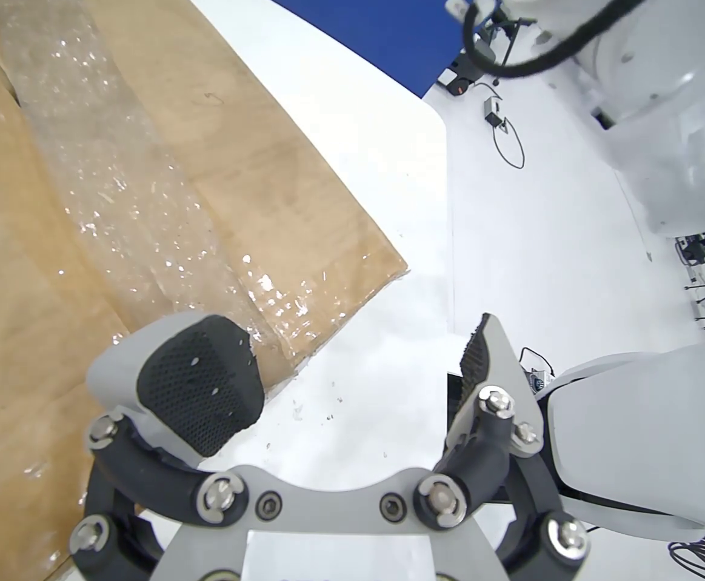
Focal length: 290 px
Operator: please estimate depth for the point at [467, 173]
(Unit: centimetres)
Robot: I'd say 198.5 centimetres.
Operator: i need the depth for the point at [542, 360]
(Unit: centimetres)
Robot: Looks like 168.6 centimetres.
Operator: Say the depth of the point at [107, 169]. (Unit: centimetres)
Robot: Its depth is about 24.5 centimetres.
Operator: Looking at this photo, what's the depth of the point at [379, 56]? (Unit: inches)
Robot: Somewhere near 31.9 inches.
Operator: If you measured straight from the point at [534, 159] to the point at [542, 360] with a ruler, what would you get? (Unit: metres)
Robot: ~1.860 metres
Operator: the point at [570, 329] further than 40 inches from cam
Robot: yes
